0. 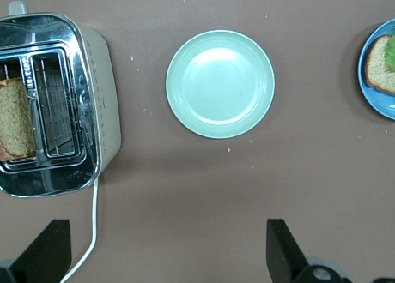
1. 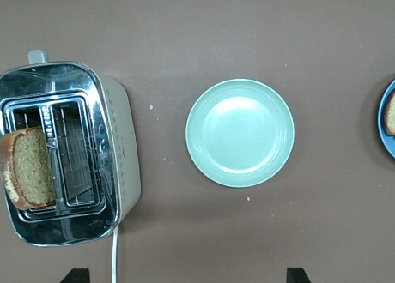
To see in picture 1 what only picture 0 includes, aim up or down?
down
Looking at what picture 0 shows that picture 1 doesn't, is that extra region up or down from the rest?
down
